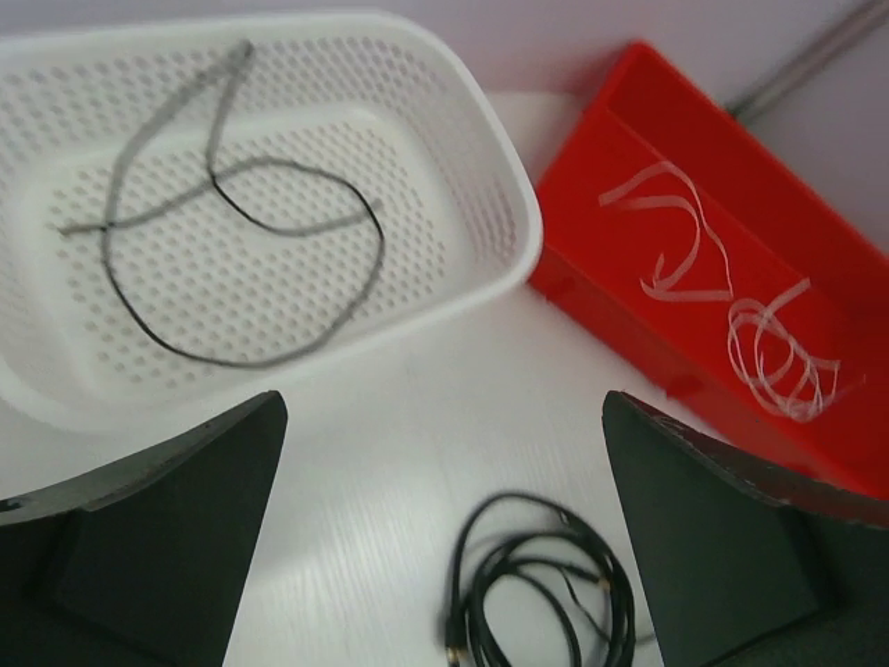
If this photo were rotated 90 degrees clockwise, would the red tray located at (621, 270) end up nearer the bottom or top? Bottom
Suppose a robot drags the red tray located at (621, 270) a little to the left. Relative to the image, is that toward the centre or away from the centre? Toward the centre
